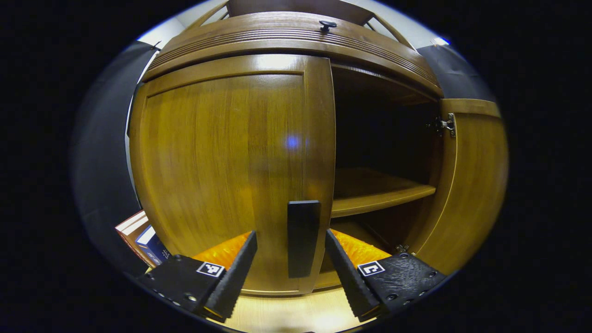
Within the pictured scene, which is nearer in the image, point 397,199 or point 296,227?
point 296,227

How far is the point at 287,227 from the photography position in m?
0.14

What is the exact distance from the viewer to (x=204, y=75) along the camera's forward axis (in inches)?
4.12

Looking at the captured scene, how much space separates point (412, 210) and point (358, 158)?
0.836ft

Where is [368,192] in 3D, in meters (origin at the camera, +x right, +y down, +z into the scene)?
(0.121, 0.046, 0.220)

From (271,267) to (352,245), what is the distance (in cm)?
15.4

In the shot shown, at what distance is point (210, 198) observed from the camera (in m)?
0.14

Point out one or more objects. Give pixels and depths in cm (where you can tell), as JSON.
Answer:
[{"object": "flat black bar handle", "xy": [303, 237], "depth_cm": 14.8}, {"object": "inner shelf", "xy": [379, 196], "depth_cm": 19.6}, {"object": "small dark knob", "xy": [327, 23]}]

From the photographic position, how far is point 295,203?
0.465 ft

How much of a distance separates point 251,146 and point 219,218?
0.10 m

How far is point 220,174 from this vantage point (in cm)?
13.7

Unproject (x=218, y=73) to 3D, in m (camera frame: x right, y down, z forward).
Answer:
(-0.080, -0.112, 0.107)

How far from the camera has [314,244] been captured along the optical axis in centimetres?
15.1

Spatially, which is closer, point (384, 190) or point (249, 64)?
point (249, 64)

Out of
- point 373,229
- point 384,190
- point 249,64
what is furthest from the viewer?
point 373,229

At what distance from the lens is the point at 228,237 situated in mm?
156

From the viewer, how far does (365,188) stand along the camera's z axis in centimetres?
24.2

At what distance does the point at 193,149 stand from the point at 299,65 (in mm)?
147
